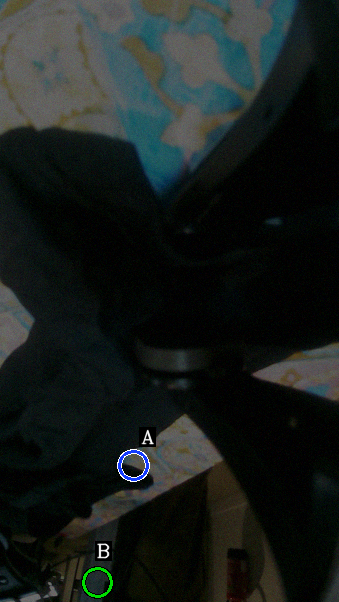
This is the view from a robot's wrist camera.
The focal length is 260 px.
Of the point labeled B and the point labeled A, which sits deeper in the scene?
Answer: The point labeled B.
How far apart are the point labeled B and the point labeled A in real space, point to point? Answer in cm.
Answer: 51.8 centimeters.
